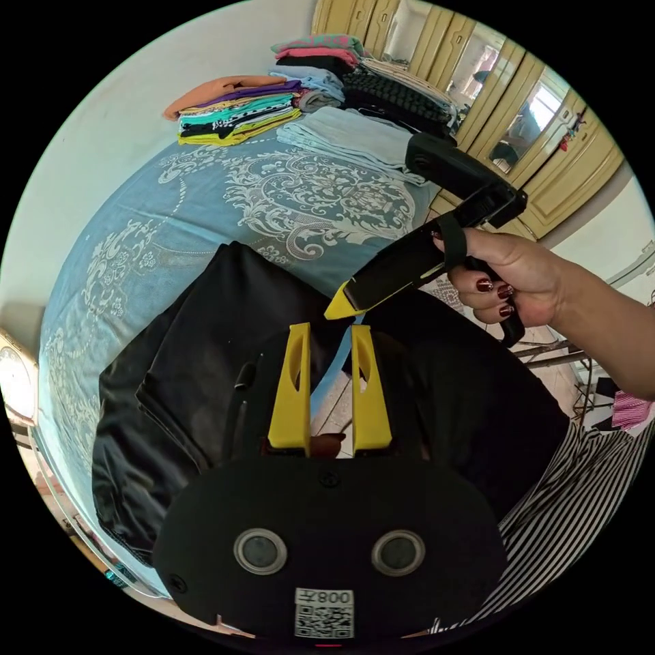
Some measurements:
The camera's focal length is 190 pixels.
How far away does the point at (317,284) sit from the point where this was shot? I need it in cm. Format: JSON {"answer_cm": 34.7}
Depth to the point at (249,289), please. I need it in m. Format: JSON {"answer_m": 0.304}
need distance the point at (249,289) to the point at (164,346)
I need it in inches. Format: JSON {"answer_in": 7.7}
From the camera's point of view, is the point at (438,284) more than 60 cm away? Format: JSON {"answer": true}
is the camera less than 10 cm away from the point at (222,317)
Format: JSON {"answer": false}
